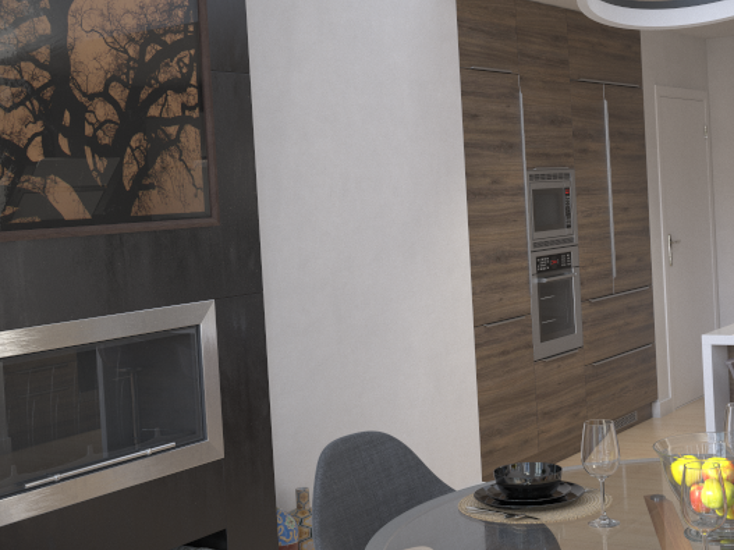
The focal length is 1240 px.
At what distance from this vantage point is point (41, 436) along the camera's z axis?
345 centimetres

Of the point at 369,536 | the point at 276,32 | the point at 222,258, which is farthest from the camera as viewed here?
the point at 276,32

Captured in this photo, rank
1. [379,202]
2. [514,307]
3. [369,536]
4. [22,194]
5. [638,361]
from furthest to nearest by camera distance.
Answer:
[638,361], [514,307], [379,202], [22,194], [369,536]

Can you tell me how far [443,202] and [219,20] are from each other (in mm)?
1964

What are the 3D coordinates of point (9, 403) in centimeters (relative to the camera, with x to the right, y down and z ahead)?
(-95, 34, 336)

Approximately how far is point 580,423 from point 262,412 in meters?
3.12

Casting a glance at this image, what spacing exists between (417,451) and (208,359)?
180cm

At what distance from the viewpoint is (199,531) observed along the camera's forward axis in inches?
155

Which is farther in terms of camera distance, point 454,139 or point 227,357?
point 454,139

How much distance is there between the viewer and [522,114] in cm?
635

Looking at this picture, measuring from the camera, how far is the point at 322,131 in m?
4.99

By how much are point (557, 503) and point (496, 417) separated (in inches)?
133

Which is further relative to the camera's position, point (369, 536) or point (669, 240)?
point (669, 240)

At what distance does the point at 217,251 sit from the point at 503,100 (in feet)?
8.59

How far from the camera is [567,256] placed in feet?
22.3

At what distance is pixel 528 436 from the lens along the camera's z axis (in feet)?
20.9

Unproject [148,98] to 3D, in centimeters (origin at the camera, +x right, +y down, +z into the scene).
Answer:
(-66, -53, 374)

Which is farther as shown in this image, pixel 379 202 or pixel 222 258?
pixel 379 202

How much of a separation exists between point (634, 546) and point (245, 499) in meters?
1.90

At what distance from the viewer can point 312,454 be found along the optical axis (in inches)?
194

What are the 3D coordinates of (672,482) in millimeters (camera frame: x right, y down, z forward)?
(613, 418, 2465)

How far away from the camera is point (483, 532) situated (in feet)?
8.68

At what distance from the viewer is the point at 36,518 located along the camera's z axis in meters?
3.42
